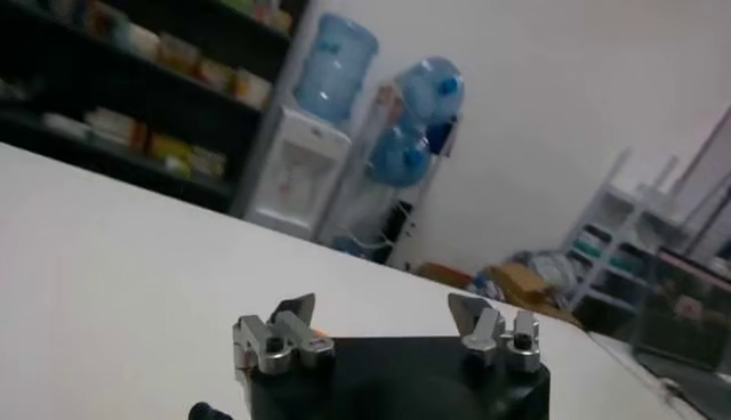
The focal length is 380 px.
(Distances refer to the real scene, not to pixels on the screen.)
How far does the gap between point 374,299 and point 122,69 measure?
1.639m

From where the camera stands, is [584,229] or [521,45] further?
[584,229]

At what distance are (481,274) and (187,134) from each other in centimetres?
173.4

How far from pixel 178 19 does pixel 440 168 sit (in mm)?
1443

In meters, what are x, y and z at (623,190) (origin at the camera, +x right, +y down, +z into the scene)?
(1.711, -0.173, 2.486)

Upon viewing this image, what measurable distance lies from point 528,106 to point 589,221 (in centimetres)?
94.6

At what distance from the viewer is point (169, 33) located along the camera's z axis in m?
1.587

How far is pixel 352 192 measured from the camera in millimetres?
2026

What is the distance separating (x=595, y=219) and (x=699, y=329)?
1.794m

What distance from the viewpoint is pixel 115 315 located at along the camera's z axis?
0.304 metres

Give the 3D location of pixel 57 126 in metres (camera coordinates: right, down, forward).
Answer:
(-1.151, -0.336, 1.394)

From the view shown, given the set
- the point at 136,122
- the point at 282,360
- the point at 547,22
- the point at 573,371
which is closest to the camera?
the point at 282,360

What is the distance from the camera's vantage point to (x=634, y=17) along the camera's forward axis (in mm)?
2091

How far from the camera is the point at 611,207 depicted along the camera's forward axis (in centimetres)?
249.3

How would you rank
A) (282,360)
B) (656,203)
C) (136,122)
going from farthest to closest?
(656,203) → (136,122) → (282,360)

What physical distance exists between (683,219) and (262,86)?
283.6 cm

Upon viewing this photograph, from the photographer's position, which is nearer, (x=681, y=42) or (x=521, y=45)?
(x=521, y=45)

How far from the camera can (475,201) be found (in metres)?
2.263

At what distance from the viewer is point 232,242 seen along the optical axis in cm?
49.9

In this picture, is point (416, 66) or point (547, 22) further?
point (547, 22)

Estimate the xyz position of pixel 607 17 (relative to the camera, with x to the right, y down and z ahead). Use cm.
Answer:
(132.7, -109.0, 205.1)

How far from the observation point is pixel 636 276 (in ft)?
7.960

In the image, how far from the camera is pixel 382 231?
2.076 m
